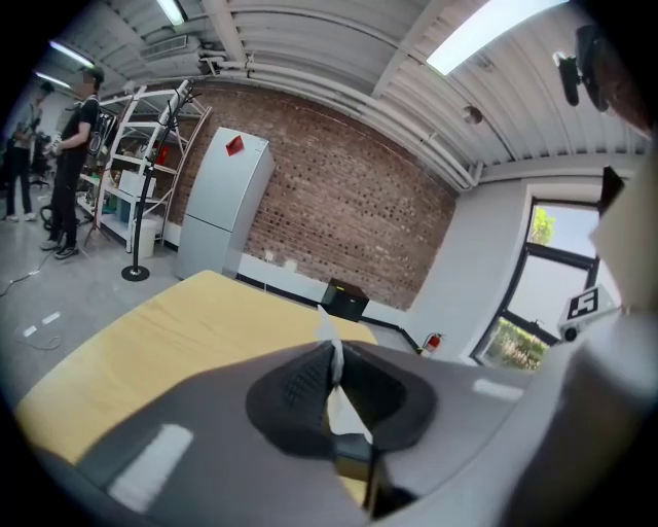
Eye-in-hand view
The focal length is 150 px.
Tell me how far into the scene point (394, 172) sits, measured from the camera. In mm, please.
1807 mm

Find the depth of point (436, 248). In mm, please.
2177 mm

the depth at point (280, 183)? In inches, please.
65.2 in

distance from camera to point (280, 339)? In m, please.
0.318 m

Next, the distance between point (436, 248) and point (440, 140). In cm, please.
160.5 cm

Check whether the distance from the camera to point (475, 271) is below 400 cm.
yes

